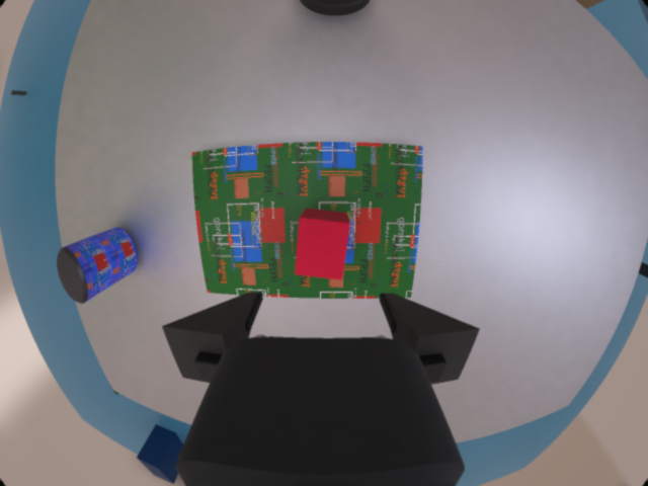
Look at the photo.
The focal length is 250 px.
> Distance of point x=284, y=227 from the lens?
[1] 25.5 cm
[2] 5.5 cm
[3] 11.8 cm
1
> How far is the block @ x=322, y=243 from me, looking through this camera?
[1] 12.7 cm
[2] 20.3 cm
2
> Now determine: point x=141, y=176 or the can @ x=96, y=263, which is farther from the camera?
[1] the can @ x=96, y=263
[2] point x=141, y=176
2
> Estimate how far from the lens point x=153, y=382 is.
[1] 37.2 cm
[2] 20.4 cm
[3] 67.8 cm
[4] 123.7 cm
1
